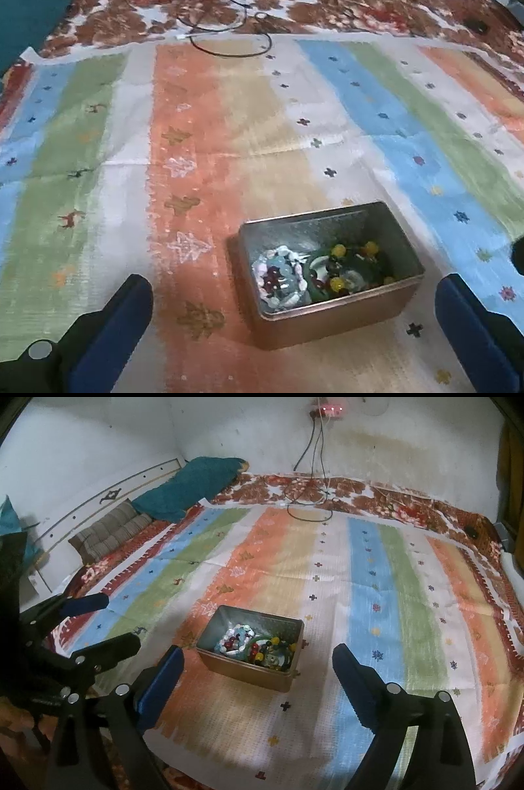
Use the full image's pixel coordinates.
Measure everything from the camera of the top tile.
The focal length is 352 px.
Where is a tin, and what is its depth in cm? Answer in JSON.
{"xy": [396, 245], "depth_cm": 31.5}
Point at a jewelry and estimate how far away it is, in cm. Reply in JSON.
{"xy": [316, 273], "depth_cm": 32.6}
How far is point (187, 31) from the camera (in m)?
0.759
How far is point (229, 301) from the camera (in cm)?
30.1
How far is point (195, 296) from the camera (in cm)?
29.7
